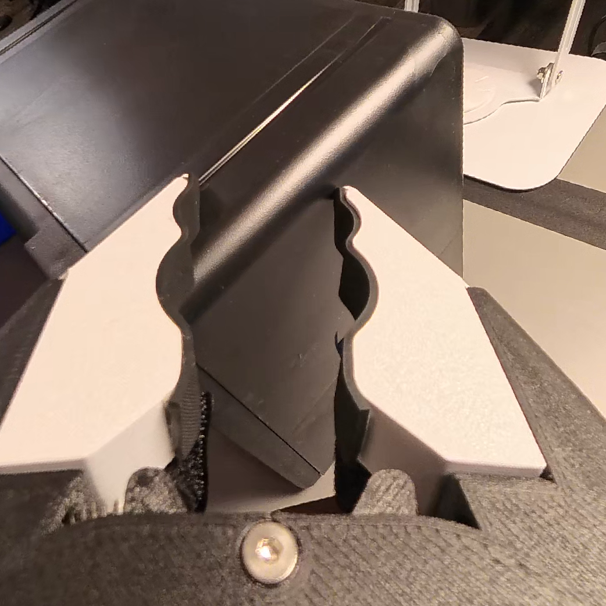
Operator: Looking at this photo, is the white stand at (517, 107) or point (259, 185) farther from where the picture was taken?
Robot: the white stand at (517, 107)
Operator: Please estimate how far the white stand at (517, 107) lies from point (145, 354). No need to be exact. Say it as you would aloud.
Robot: four hundred twenty-nine millimetres
Operator: Please determine how far apart point (138, 0) and point (259, 185) are. No need to be exact. Say it as you would aloud.
Robot: one hundred eighty-two millimetres
